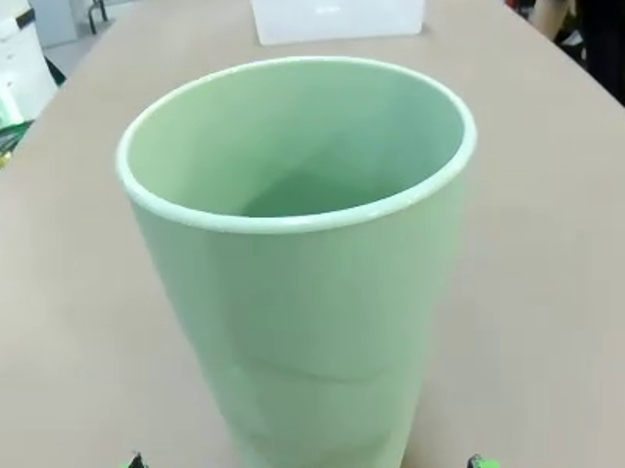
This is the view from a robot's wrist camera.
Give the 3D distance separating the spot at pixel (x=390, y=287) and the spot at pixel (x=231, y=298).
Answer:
roughly 3 cm
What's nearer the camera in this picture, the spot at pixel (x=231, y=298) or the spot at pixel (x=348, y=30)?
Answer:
The spot at pixel (x=231, y=298).
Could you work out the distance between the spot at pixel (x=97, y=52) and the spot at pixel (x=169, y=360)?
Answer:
Looks like 57 cm.
